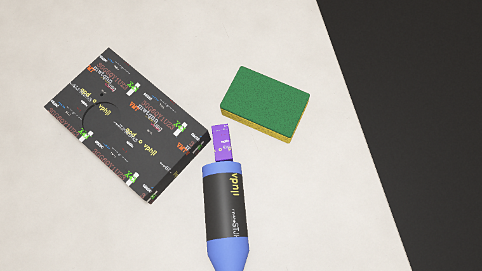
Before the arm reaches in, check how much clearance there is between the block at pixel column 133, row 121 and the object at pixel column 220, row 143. 0.4 cm
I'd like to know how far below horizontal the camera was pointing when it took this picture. 72 deg
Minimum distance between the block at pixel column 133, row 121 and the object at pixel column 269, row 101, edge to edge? 3.9 cm
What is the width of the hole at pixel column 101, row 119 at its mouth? 5.4 cm
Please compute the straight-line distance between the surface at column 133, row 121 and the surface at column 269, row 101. 19.2 cm
